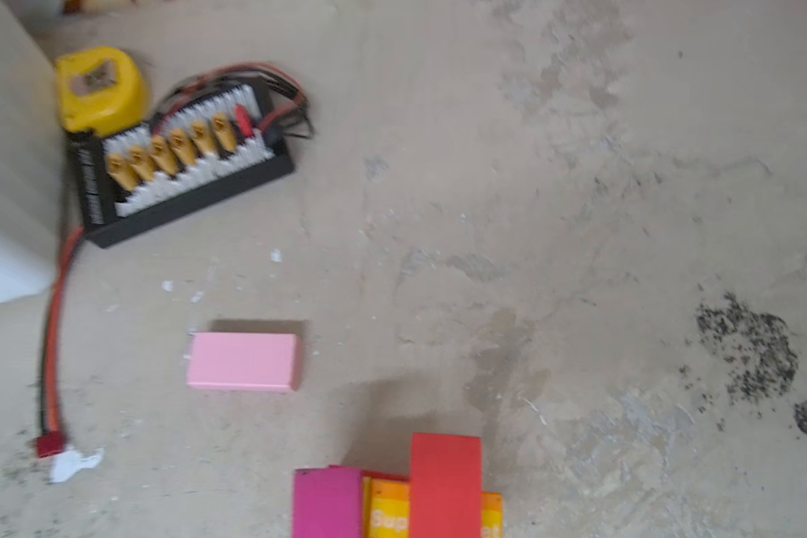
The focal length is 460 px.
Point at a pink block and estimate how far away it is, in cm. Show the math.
Location: (243, 360)
Edges: (188, 359), (303, 362)
Apparent size = sqrt((303 - 188)**2 + (362 - 359)**2) = 115 px
True size ~ 6.6 cm
Distance = focal length * true size / apparent size = 460 * 6.6 / 115 = 26.4 cm
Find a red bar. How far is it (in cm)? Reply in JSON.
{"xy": [442, 519], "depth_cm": 18.7}
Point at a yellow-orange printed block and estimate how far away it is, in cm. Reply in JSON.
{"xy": [386, 526], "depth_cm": 20.1}
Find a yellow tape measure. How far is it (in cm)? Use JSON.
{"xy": [99, 88], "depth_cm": 31.5}
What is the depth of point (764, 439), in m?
0.239
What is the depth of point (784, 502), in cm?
23.0
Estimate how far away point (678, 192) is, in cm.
28.1
